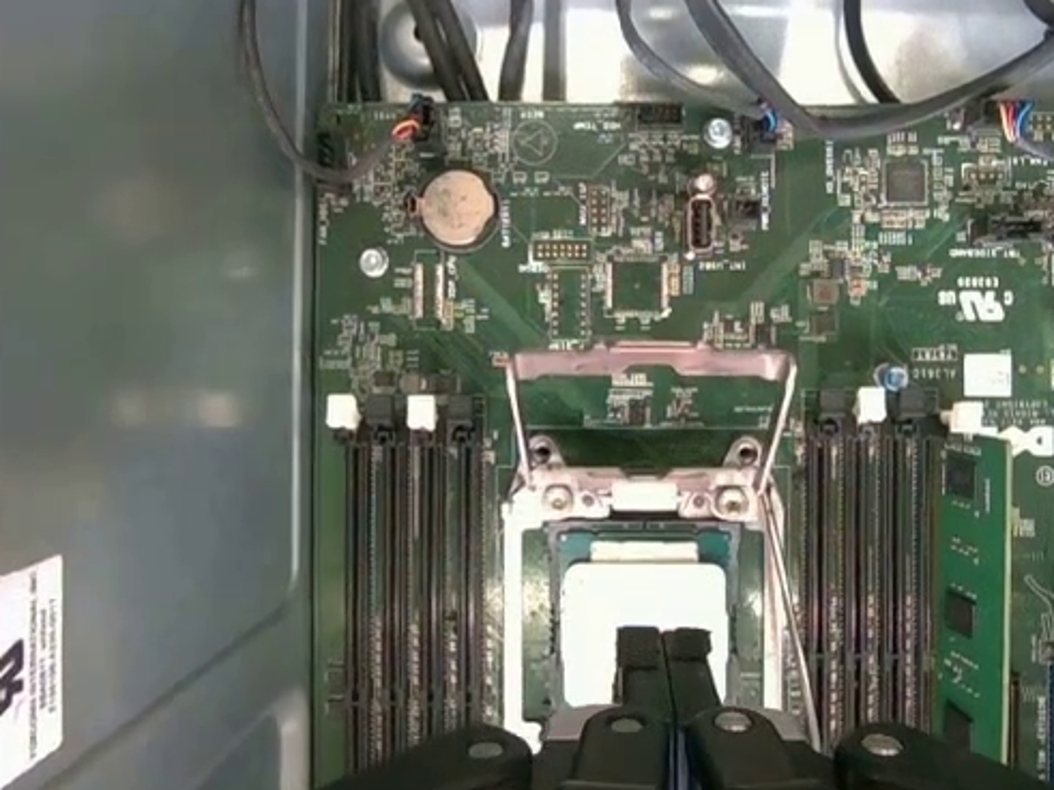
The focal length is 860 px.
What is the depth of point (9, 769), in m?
0.120
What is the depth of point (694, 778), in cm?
11.0
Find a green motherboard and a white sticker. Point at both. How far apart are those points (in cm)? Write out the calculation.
Green motherboard: at (917, 318), depth ≈ 23.3 cm
White sticker: at (22, 690), depth ≈ 12.3 cm
Offset in the image plane ≈ 17.8 cm
Depth offset = 23.3 - 12.3 = 11.0 cm
Total distance = √(offset in the image plane² + depth offset²) = √(17.8² + 11.0²) = 20.9 cm
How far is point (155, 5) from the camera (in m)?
0.157
